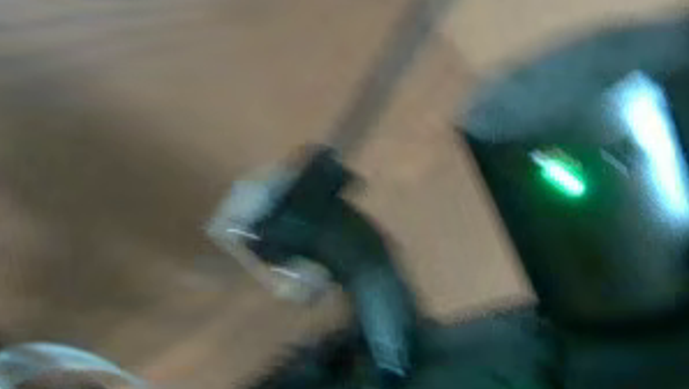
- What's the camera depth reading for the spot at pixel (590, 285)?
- 20.1 cm
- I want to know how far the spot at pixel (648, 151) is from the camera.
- 18.6 cm
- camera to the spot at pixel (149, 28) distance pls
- 56.5 cm
